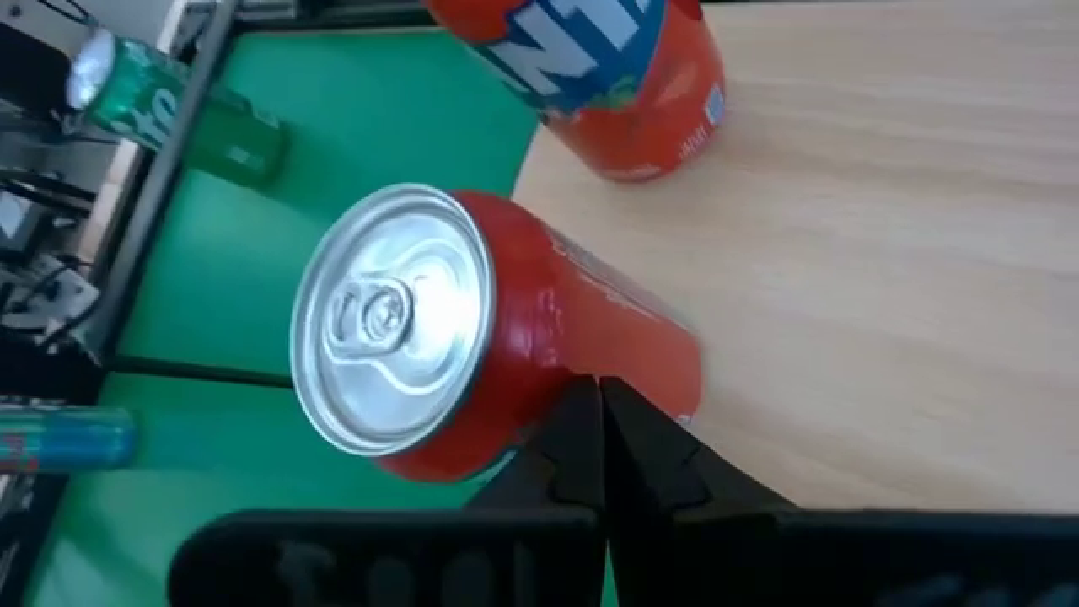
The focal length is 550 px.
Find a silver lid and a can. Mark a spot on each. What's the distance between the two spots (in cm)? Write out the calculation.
Silver lid: at (395, 297), depth ≈ 11.0 cm
Can: at (459, 309), depth ≈ 10.4 cm
Offset in the image plane ≈ 1.4 cm
Depth offset = 11.0 - 10.4 = 0.6 cm
Distance = √(offset in the image plane² + depth offset²) = √(1.4² + 0.6²) = 1.5 cm
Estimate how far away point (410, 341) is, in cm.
10.8
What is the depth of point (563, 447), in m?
0.074
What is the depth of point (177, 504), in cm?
42.4
